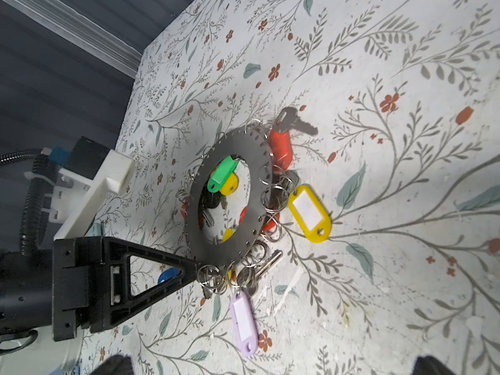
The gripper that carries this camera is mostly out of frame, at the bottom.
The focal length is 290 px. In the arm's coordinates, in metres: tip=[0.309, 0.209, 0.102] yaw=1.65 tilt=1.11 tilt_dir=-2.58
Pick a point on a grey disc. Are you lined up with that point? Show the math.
Grey disc: at (240, 143)
Going straight down, the gripper lands at: (385, 362)
Offset right in the picture ≈ -0.116 m
Offset up in the picture ≈ 0.188 m
Picture right, in the arm's axes = (cos(yaw), sin(yaw)) = (cos(1.65), sin(1.65)) = (-0.079, 0.997)
Picture up, in the arm's axes = (-sin(yaw), cos(yaw)) = (-0.997, -0.079)
Move = offset right · picture right + offset up · picture up = -0.116 · (-0.079, 0.997) + 0.188 · (-0.997, -0.079) = (-0.178, -0.131) m
New position = tip + move = (0.309, 0.209) + (-0.178, -0.131) = (0.131, 0.078) m
Distance to move = √((-0.178)² + (-0.131)²) = 0.221 m
Lined up (within 0.02 m)? 0.221 ≥ 0.02, so no
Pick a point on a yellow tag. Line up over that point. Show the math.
Yellow tag: at (311, 216)
Going straight down, the gripper lands at: (385, 362)
Offset right in the picture ≈ -0.036 m
Offset up in the picture ≈ 0.088 m
Picture right, in the arm's axes = (cos(yaw), sin(yaw)) = (cos(1.65), sin(1.65)) = (-0.079, 0.997)
Picture up, in the arm's axes = (-sin(yaw), cos(yaw)) = (-0.997, -0.079)
Move = offset right · picture right + offset up · picture up = -0.036 · (-0.079, 0.997) + 0.088 · (-0.997, -0.079) = (-0.085, -0.043) m
New position = tip + move = (0.309, 0.209) + (-0.085, -0.043) = (0.224, 0.166) m
Distance to move = √((-0.085)² + (-0.043)²) = 0.095 m
Lined up before moving (within 0.02 m)? 0.095 ≥ 0.02, so no
